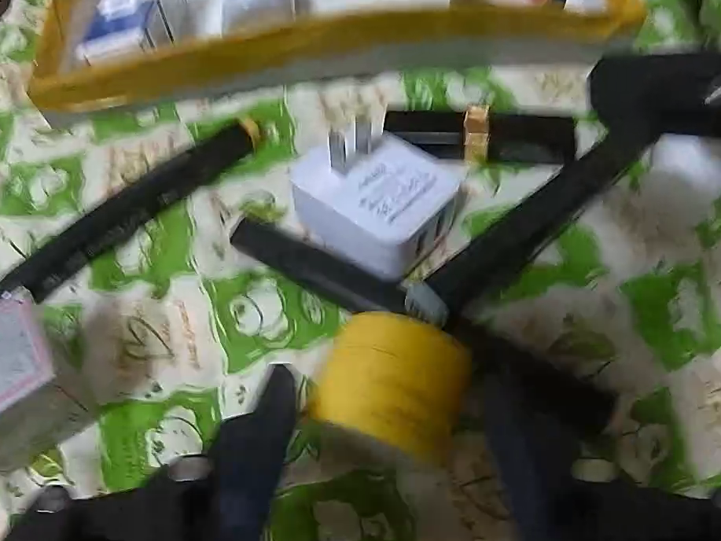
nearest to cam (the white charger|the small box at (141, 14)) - The white charger
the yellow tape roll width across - 37 mm
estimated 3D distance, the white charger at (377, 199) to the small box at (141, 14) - 143 mm
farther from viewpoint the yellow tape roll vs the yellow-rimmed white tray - The yellow-rimmed white tray
